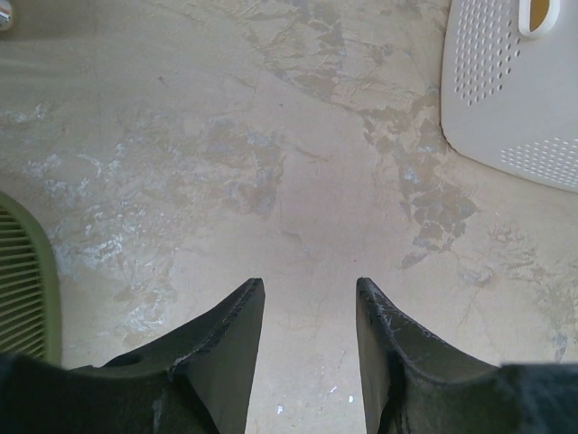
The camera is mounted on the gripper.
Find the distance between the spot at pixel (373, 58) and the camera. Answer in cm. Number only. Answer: 40.2
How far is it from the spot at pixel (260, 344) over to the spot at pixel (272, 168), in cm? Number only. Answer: 16.4
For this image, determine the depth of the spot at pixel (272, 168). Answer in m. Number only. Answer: 0.372
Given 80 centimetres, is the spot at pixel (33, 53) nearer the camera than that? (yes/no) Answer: Yes.
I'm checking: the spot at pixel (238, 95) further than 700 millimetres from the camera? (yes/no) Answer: No.
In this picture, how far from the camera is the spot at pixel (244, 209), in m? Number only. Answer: 0.364
